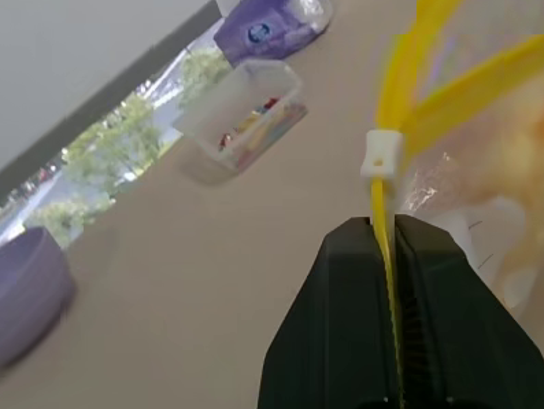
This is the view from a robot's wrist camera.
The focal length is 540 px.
<question>how far away is the spot at x=432, y=286 from the camera in this shot
A) 5 cm
B) 3 cm
C) 7 cm</question>
<answer>C</answer>
<question>Compare the depth of the spot at x=381, y=286 and the spot at x=33, y=371; which is closer to the camera?
A) the spot at x=33, y=371
B) the spot at x=381, y=286</question>
<answer>B</answer>
<question>The spot at x=487, y=341 closer than 3 cm to the lens?
A) Yes
B) No</question>
<answer>B</answer>
<question>What's the depth of the spot at x=539, y=408 in this frame?
A) 11 cm
B) 6 cm
C) 22 cm</question>
<answer>B</answer>
<question>Which has the larger distance to the camera, the spot at x=520, y=347 or the spot at x=147, y=80?
A) the spot at x=520, y=347
B) the spot at x=147, y=80</question>
<answer>B</answer>
<question>In three-dimensional space, how far apart are the spot at x=432, y=286 and the spot at x=33, y=371?
A) 24 cm
B) 42 cm
C) 76 cm</question>
<answer>B</answer>
